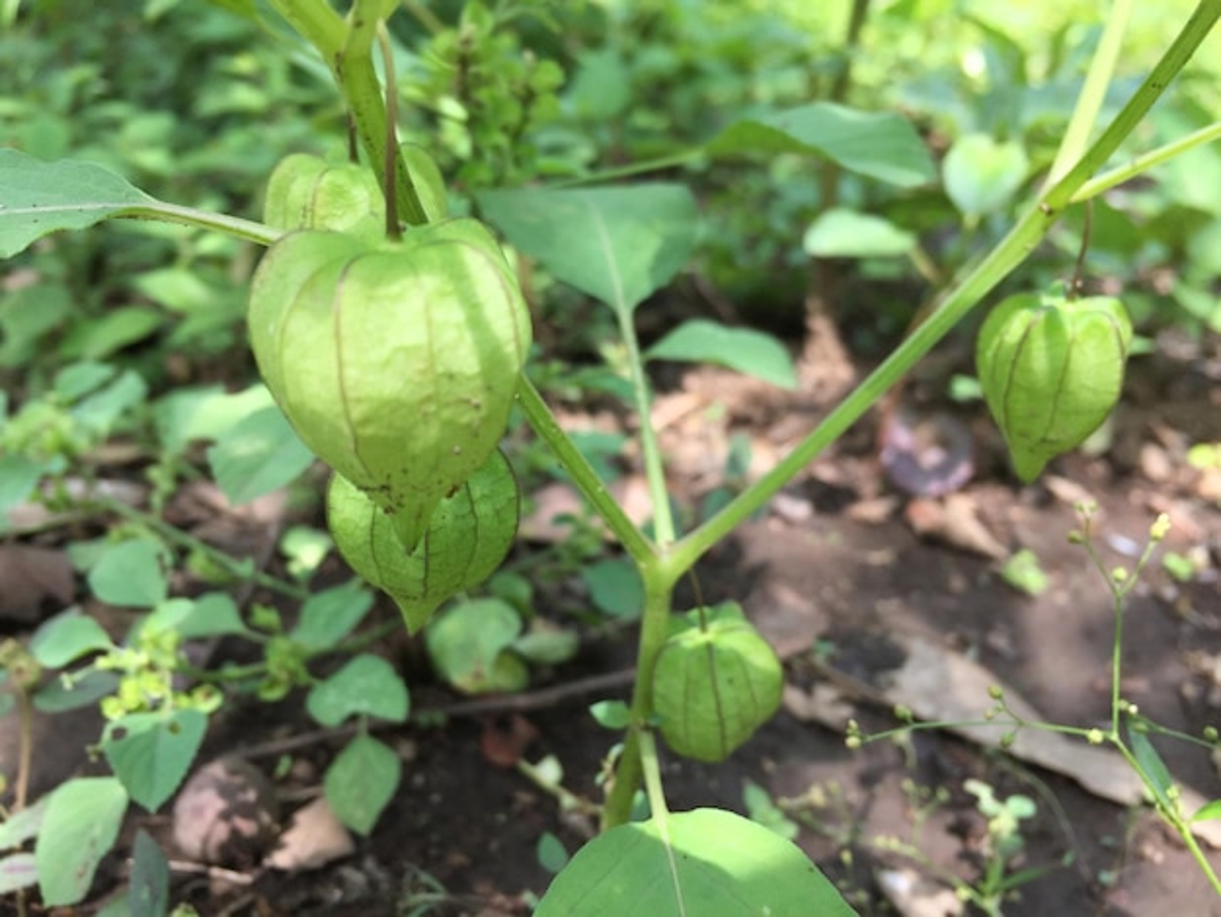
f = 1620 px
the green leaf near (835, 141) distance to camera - 11.1 in
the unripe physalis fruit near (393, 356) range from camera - 7.2 in
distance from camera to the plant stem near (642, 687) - 10.1 in
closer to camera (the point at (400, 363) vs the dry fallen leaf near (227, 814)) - the point at (400, 363)
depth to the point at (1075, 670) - 13.6 in
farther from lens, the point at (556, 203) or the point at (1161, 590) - the point at (1161, 590)
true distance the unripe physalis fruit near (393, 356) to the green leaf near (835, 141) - 4.9 in
